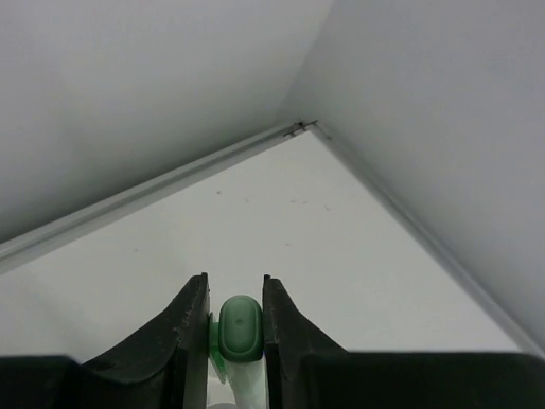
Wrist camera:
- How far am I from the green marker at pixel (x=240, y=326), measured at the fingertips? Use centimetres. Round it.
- 3 centimeters
